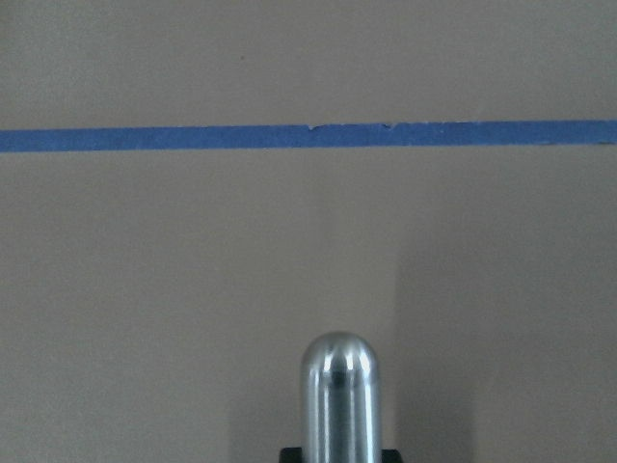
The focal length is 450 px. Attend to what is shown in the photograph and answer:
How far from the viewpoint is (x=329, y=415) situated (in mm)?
170

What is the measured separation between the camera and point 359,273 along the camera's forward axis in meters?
0.188

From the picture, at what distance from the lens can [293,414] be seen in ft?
0.614

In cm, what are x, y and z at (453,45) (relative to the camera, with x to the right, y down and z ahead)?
(6.0, -7.8, 18.6)

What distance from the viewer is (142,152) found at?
0.195 metres

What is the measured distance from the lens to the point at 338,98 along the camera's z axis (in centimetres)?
18.9

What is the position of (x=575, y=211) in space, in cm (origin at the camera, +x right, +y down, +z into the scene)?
(10.8, -0.9, 18.2)

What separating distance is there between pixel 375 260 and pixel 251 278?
2.09 inches

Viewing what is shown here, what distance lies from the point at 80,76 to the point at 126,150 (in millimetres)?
39

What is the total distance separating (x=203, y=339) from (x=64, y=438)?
7.8cm

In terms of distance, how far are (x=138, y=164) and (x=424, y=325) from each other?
140 mm

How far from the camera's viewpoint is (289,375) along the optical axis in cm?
18.8

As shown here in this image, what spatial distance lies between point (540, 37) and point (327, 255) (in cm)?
12.5

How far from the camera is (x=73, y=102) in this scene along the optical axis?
198mm

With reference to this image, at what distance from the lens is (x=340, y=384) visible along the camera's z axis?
0.176 m

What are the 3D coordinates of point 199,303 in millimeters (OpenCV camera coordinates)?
(-47, 30, 192)

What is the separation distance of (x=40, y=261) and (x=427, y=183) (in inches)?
6.75

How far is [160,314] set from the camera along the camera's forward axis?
19.4 cm
